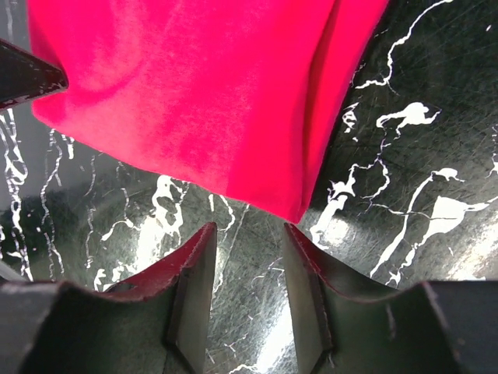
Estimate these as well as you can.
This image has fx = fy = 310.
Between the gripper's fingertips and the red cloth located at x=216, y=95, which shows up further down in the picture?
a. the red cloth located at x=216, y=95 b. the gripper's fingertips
b
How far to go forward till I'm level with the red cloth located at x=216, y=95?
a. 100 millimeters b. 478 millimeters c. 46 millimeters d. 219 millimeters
c
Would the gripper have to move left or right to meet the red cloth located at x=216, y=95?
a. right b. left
b
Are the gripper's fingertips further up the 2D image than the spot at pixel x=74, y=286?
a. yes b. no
a
